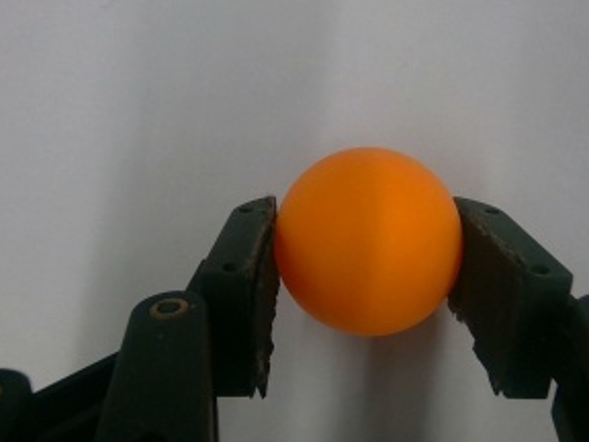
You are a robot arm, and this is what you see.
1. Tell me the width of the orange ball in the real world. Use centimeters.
Something like 3.4 centimeters.
